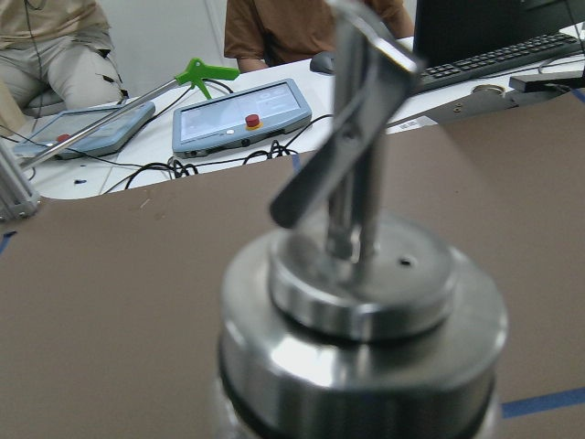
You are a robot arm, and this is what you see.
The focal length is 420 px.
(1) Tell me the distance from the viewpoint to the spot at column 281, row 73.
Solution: 113.2 centimeters
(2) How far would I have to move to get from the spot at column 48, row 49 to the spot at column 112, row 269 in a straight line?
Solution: 126.0 centimeters
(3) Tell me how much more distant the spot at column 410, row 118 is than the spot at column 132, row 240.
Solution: 17.9 centimeters
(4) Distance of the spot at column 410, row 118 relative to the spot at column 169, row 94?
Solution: 72.4 centimeters
